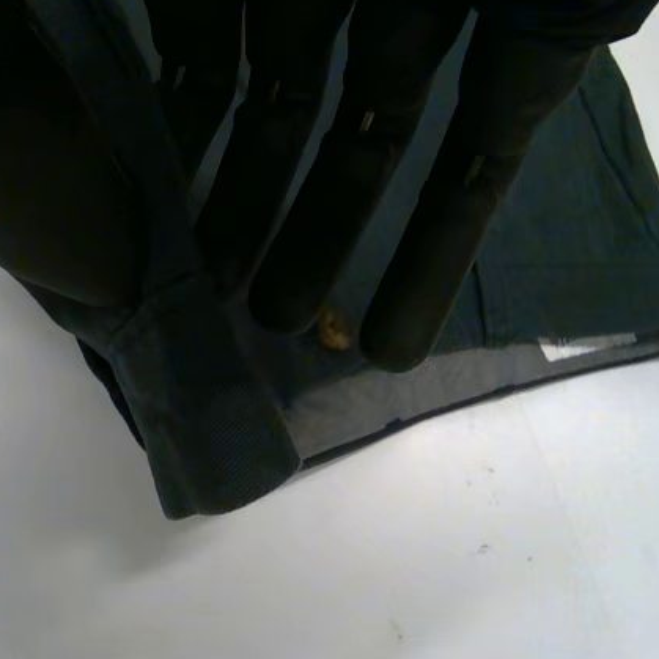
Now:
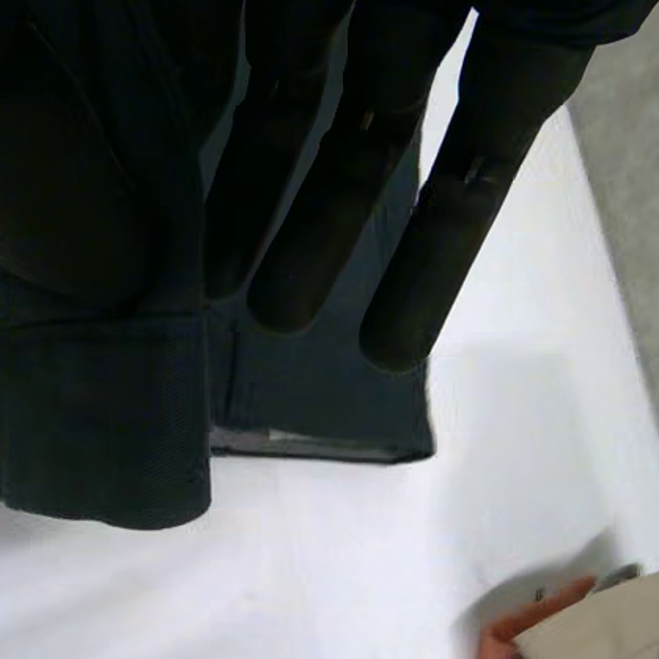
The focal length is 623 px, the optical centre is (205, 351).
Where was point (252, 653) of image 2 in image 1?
[501, 531]
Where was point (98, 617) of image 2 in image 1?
[335, 481]
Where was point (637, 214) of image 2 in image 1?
out of view
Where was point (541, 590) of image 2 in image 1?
out of view
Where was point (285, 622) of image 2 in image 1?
[533, 502]
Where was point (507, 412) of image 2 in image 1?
out of view
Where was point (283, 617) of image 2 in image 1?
[530, 497]
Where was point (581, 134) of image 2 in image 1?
out of view
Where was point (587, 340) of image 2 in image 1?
out of view
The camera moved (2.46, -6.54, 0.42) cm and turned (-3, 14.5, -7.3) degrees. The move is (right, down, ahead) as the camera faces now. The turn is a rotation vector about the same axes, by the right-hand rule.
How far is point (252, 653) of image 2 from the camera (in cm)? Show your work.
In image 1: (501, 531)
Lens distortion: small
Without the rotation = (501, 531) rotated by (3, -14.5, 7.3) degrees = (302, 507)
Shift in y = 507 − 653 = -146 px
Pixels from centre = 507 − 351 = 156 px
Depth = (focal length × move down − pixels from centre × move ahead) / shift = (623 × (-6.54) − 156 × 0.42) / (-146) = (-4074.42 − 65.52) / (-146) = -4139.94 / (-146) = 28.4 cm
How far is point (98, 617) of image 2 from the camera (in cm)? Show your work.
In image 1: (335, 481)
Lens distortion: small
Without the rotation = (335, 481) rotated by (3, -14.5, 7.3) degrees = (160, 450)
Shift in y = 450 − 617 = -167 px
Pixels from centre = 450 − 351 = 99 px
Depth = (focal length × move down − pixels from centre × move ahead) / shift = (623 × (-6.54) − 99 × 0.42) / (-167) = (-4074.42 − 41.58) / (-167) = -4116 / (-167) = 24.6 cm
